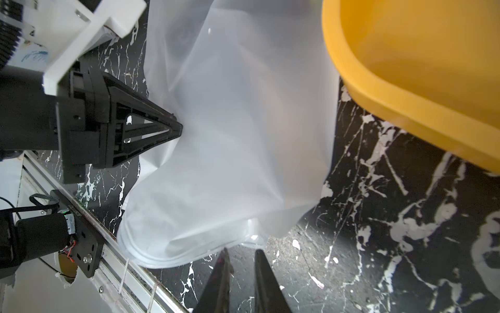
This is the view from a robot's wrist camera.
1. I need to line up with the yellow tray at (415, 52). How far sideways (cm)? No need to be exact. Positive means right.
12
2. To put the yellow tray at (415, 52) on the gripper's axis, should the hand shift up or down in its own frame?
up
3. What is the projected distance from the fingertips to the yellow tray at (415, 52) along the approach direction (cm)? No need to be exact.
8
